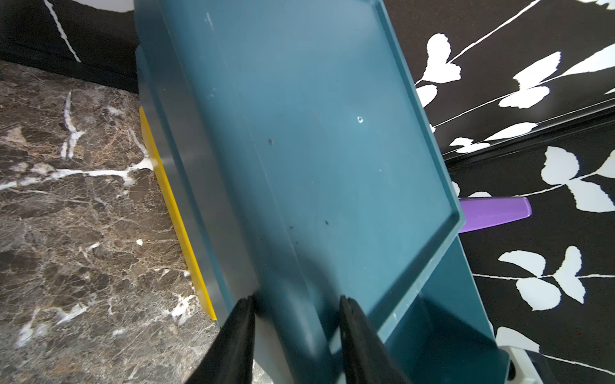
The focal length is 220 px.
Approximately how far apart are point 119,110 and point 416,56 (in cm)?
38.6

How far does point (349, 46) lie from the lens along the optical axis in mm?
148

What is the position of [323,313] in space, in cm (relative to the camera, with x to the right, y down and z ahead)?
(0.9, 5.0, 9.1)

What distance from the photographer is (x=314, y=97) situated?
0.389 feet

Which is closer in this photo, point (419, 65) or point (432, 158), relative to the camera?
point (432, 158)

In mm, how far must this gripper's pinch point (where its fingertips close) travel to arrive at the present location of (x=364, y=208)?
59

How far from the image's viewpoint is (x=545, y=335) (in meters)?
0.538

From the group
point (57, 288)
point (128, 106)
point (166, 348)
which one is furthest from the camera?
point (128, 106)

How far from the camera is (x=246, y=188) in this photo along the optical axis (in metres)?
0.081

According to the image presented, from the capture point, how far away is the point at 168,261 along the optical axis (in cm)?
24.9

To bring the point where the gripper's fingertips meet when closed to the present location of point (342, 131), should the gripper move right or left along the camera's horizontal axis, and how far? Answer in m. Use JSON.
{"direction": "right", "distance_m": 0.024}

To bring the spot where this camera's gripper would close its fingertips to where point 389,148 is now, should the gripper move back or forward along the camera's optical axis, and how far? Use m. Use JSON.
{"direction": "forward", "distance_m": 0.057}

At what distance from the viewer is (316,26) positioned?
13.0 cm

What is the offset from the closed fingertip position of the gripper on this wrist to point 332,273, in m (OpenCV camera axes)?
(0.014, -0.013, 0.004)

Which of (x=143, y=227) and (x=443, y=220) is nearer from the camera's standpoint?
(x=443, y=220)

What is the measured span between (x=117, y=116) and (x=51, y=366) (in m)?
0.233

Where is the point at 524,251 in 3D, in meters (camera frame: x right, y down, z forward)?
(0.597, 0.164, 0.577)

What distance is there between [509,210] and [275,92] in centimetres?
57.4

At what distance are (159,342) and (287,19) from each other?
0.986 feet

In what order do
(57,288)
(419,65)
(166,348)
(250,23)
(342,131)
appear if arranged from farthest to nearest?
(419,65), (166,348), (57,288), (342,131), (250,23)

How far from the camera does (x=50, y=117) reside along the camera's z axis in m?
0.220

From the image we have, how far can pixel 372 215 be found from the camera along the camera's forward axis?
12.5 cm

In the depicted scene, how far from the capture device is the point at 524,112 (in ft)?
1.502

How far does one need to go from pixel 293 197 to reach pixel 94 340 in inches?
10.05

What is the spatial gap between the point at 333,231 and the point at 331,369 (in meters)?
0.051

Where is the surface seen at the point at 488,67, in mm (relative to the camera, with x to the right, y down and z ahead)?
(282, -167, 324)

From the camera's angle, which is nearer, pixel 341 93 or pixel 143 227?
pixel 341 93
